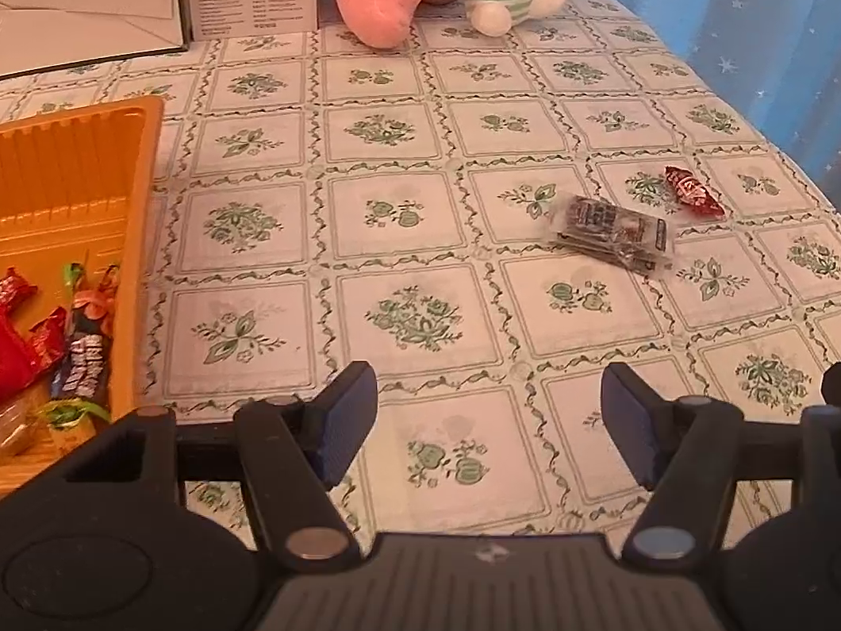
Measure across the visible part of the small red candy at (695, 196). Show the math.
True size: about 5.6 cm
Edges: (663, 170), (720, 217)
Size in the image = sqrt((720 - 663)^2 + (217 - 170)^2) = 74 px
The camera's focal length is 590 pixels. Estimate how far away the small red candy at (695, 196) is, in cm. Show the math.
Depth = focal length * true size / size in the image = 590 * 5.6 / 74 = 44.6 cm
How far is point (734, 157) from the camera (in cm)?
49.0
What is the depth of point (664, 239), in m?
0.373
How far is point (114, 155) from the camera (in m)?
0.346
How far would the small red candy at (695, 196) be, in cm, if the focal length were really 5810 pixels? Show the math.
Depth = focal length * true size / size in the image = 5810 * 5.6 / 74 = 439.7 cm
